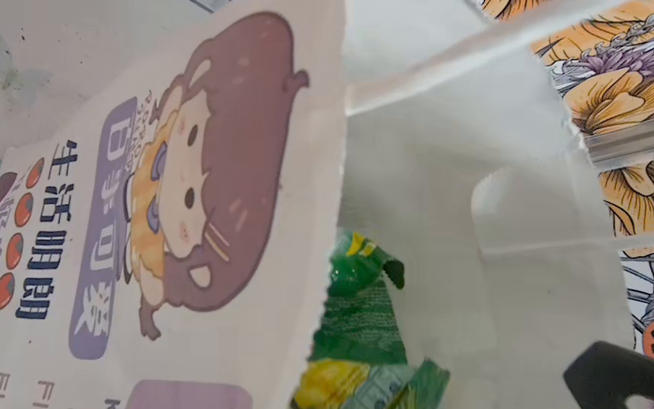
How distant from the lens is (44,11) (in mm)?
313

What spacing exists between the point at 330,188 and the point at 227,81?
0.048 metres

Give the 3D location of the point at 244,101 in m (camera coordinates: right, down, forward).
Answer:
(-0.020, -0.023, 0.116)

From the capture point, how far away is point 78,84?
0.324 m

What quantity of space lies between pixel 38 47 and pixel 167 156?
24.2 cm

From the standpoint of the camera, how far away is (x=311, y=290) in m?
0.091

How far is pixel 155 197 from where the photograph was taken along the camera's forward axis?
0.135 meters

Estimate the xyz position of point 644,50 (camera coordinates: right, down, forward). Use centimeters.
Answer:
(34.1, -15.9, 61.2)

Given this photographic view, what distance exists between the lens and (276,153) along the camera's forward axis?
104mm

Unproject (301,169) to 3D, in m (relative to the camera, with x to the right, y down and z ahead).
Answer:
(-0.006, -0.007, 0.098)

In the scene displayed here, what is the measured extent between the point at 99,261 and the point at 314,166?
95 mm

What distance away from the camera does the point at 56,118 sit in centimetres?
30.7

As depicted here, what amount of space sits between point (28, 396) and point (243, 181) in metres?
0.123

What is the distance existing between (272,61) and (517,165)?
0.163m

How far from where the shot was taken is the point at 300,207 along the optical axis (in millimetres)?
97

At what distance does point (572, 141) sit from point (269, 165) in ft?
0.549

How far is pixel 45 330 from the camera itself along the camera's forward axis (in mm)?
168

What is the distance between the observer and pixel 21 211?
0.691 feet
